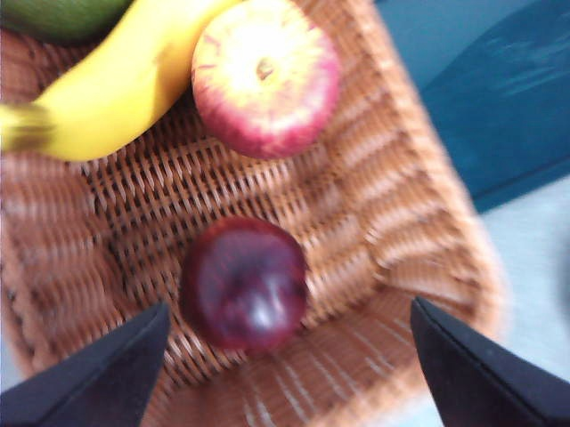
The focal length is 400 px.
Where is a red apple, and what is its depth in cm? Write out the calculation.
Pixel: (265, 66)
Endpoints: (192, 79), (338, 79)
Size in the image = 338 − 192 = 146 px
True size ≈ 6.4 cm
Distance from the camera = focal length × true size ÷ size in the image = 400 × 6.4 ÷ 146 = 17.5 cm
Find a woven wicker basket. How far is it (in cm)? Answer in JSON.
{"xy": [98, 233], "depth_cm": 20.4}
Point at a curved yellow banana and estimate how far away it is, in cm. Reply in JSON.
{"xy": [111, 97], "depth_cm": 17.3}
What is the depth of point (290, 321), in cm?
16.8
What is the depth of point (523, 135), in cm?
27.0
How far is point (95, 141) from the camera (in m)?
0.174
